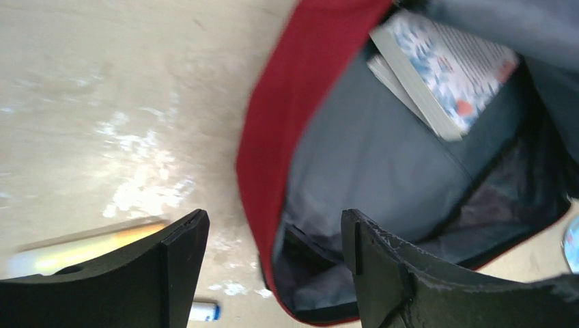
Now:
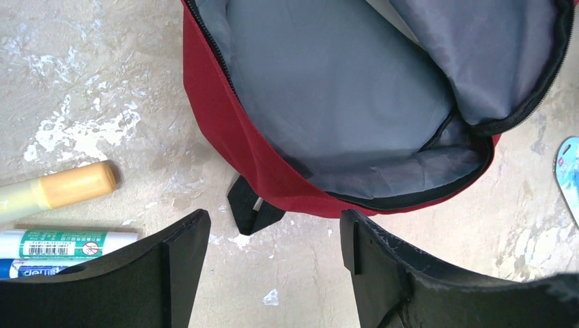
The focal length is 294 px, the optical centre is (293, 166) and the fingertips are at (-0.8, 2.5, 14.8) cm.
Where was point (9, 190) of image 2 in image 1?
[93, 242]
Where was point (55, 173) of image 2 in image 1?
[126, 228]
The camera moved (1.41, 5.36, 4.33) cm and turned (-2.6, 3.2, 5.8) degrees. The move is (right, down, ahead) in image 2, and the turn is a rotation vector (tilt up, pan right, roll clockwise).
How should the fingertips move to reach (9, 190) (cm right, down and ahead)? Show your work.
In image 1: (93, 242)
Lens distortion: small
Without the rotation = (93, 242) rotated by (2.6, -3.2, -5.8) degrees = (79, 252)
Shift in x = 79 - 9 = 70 px
Pixels from centre = 79 - 293 = -214 px
Depth = (focal length × move right - pixels from centre × move ahead) / shift = (294 × 1.41 - (-214) × 4.33) / 70 = (414.54 - (-926.62)) / 70 = 1341.16 / 70 = 19.2 cm
Right of the camera ≈ -18.8 cm
Down from the camera ≈ 1.6 cm
Offset = (right, down, depth) - fingertips = (-18.8, 1.6, 19.2) - (-0.8, 2.5, 14.8) = (-18.0, -0.9, 4.4) cm
Between the fingers? no
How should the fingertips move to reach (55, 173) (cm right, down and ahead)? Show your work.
In image 1: (126, 228)
Lens distortion: small
Without the rotation = (126, 228) rotated by (2.6, -3.2, -5.8) degrees = (112, 234)
Shift in y = 234 - 173 = 61 px
Pixels from centre = 234 - 166 = 68 px
Depth = (focal length × move down - pixels from centre × move ahead) / shift = (294 × 5.36 - 68 × 4.33) / 61 = (1575.84 - 294.44) / 61 = 1281.4 / 61 = 21.0 cm
Right of the camera ≈ -17.2 cm
Down from the camera ≈ 0.5 cm
Offset = (right, down, depth) - fingertips = (-17.2, 0.5, 21.0) - (-0.8, 2.5, 14.8) = (-16.4, -2.0, 6.2) cm
Between the fingers? no
